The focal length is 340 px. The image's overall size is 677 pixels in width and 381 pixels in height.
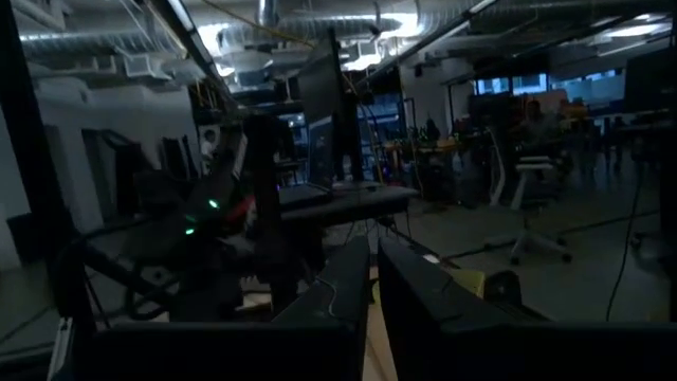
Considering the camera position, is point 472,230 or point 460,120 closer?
point 472,230

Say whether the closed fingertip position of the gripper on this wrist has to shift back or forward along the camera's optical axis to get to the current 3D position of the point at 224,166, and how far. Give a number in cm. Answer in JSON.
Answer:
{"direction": "forward", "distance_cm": 37.8}

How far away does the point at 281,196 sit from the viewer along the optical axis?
1.176 meters

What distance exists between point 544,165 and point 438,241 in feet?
3.940

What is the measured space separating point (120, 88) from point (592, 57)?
662.1cm

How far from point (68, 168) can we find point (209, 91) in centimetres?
211.6

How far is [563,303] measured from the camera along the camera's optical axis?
2.088m

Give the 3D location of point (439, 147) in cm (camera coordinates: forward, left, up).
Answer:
(488.9, -139.7, 62.8)

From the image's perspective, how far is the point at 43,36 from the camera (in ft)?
12.034

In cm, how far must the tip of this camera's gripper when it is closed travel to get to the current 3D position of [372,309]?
62.0

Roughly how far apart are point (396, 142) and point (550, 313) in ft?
12.005

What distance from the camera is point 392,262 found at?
0.089 metres

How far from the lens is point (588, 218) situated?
3365mm

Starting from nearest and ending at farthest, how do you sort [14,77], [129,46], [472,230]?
[14,77] → [472,230] → [129,46]

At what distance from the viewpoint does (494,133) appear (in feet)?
9.843

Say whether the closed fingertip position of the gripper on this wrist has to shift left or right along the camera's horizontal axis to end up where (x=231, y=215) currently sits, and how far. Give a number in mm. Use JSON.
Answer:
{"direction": "left", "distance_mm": 147}

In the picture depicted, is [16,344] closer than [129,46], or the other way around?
[16,344]

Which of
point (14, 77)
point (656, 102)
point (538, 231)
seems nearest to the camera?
point (14, 77)

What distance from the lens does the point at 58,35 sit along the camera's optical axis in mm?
3684

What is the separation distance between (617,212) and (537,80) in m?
2.446

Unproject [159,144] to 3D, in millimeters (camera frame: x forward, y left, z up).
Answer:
(4901, 2618, 679)

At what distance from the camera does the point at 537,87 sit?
5.064 meters

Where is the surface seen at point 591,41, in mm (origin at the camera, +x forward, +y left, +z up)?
(4762, -3511, 2103)

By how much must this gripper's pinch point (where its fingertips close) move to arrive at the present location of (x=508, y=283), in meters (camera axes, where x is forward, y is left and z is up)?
(0.564, -0.318, -0.161)

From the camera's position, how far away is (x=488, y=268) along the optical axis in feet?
8.918

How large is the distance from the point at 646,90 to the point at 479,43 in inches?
121.64

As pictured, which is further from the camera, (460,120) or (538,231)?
(460,120)
